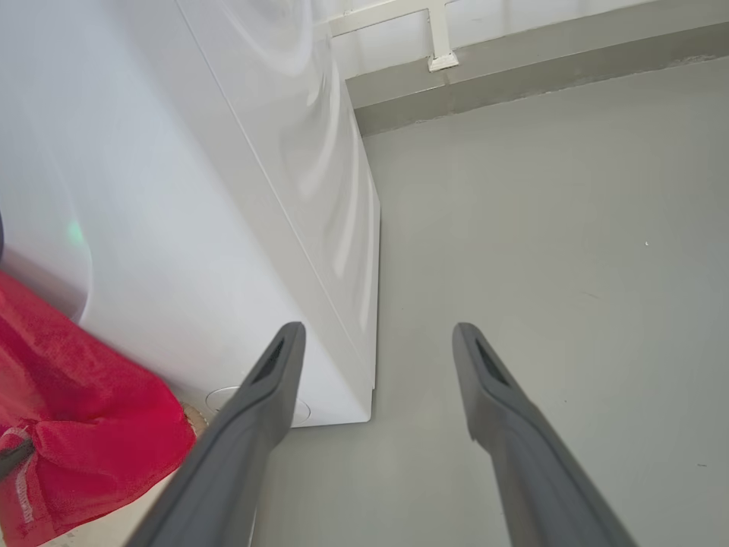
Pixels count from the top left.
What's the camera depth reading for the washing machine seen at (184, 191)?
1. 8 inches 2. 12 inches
1
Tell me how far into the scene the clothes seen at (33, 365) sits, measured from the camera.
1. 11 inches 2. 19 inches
1
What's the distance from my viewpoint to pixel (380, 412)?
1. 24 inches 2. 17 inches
2
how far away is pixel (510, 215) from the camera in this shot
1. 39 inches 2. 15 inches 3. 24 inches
3
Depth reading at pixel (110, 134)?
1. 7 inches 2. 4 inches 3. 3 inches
1
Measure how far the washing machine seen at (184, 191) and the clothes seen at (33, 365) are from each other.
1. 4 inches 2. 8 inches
2
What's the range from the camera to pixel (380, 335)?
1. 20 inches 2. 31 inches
1
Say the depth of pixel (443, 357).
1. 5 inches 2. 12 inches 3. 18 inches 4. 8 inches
3
